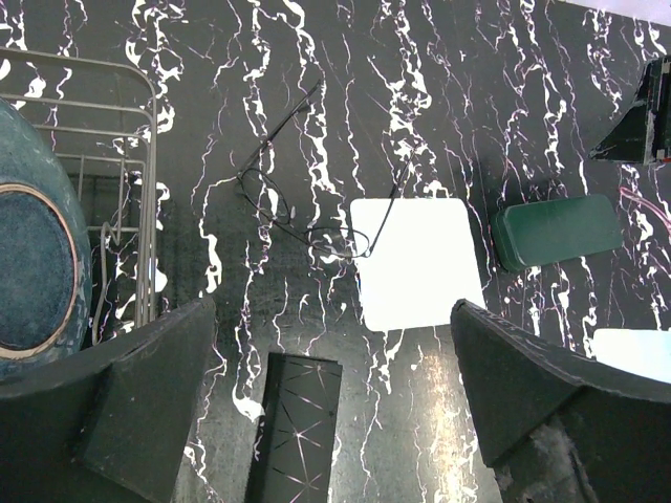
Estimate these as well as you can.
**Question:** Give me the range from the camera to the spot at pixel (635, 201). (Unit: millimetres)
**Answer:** ~549 millimetres

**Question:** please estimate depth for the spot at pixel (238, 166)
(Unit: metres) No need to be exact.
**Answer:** ~0.39 metres

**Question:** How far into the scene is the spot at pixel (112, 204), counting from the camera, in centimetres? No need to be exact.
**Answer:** ~35 centimetres

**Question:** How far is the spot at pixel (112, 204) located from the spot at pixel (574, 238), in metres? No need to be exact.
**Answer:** ~0.48 metres

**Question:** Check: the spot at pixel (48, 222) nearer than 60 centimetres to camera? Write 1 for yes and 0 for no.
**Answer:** 1

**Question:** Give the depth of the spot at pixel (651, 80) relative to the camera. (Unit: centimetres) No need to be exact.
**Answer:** ~39 centimetres

